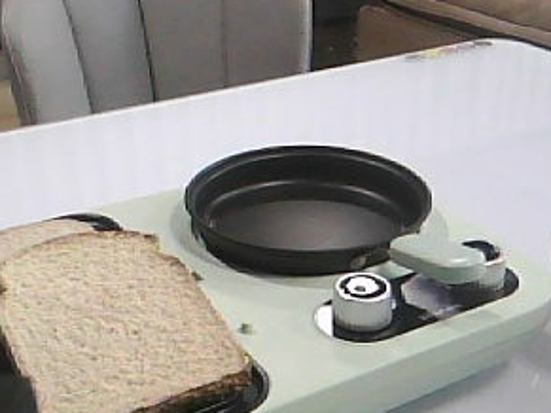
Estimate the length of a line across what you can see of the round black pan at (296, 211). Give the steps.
Real size ≈ 15.9 cm
Opposite edges: (186, 210), (428, 210)
Apparent size = 428 - 186 = 242 px
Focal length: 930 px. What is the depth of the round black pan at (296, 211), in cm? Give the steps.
Depth = focal length · real size / apparent size = 930 · 15.9 / 242 = 61.1 cm
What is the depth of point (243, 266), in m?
0.565
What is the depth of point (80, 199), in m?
0.785
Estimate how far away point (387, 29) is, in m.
1.967
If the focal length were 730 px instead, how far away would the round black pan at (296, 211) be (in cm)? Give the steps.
Depth = focal length · real size / apparent size = 730 · 15.9 / 242 = 48.0 cm
